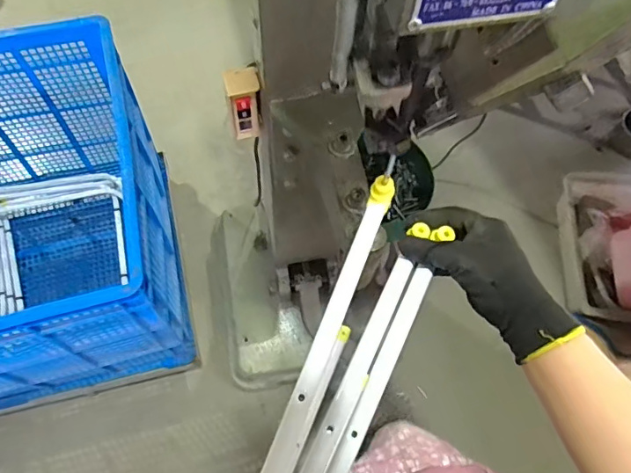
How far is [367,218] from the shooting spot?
1.468ft

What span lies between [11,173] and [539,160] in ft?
5.488

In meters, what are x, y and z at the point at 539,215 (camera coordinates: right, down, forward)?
(0.742, -0.067, 1.686)

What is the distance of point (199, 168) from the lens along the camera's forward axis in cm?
169.5

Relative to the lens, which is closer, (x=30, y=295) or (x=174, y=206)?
(x=30, y=295)

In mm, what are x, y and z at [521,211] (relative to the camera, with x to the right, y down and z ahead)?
(688, -83, 1702)

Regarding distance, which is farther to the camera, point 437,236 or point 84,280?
point 84,280

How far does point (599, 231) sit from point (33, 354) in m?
1.505

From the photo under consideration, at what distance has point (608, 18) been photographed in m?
0.256

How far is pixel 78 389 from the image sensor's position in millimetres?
1238

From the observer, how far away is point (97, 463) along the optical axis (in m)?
1.264

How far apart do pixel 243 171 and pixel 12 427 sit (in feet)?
3.348

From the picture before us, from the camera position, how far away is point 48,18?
1969 mm

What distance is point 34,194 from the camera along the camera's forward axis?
1.446 m

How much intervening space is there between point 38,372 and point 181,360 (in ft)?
1.083

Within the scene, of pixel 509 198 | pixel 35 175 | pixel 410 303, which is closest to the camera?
pixel 410 303

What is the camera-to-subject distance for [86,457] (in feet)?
4.136

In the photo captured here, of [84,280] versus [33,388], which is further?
[84,280]

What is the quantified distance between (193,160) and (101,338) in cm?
85.4

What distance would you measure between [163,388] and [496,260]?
114.9cm

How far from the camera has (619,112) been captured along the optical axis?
1.776 m

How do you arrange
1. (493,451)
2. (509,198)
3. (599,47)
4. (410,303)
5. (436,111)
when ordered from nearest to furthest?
(599,47) < (436,111) < (410,303) < (493,451) < (509,198)

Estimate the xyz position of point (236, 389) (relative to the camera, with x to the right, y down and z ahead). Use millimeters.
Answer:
(-217, 418, 1332)
